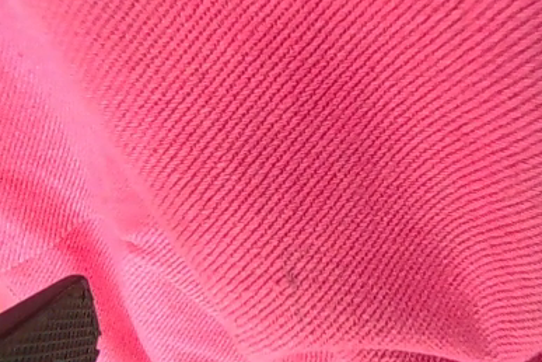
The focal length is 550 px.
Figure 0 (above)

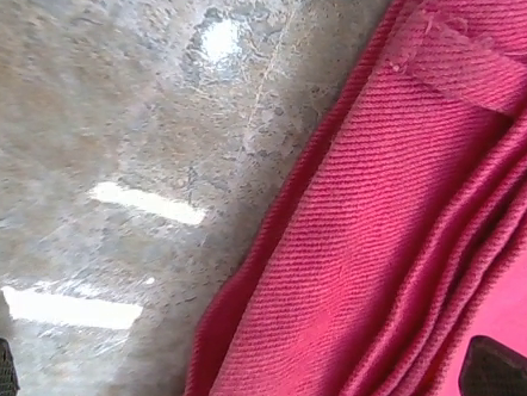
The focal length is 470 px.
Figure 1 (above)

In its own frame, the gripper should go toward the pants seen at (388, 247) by 3.5 centimeters right and 1.5 centimeters up.
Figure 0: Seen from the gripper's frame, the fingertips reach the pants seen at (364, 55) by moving 0.1 centimeters right, 4.6 centimeters up and 0.1 centimeters forward.
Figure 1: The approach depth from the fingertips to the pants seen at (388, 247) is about 2.2 centimeters.
